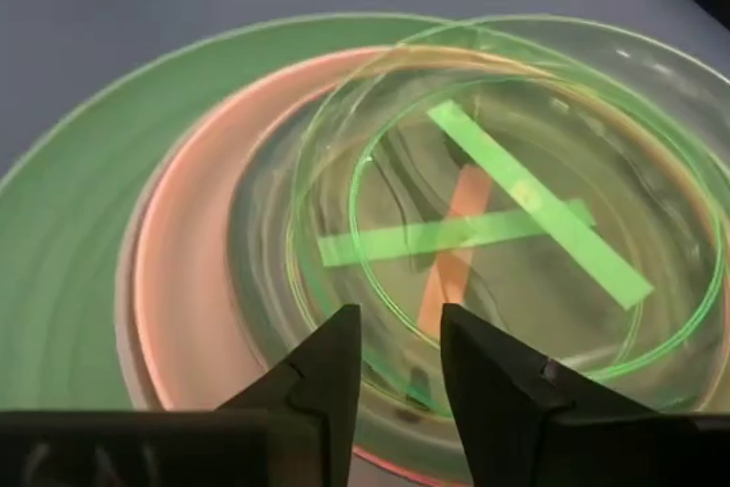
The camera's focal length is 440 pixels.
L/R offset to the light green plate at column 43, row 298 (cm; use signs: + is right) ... -11
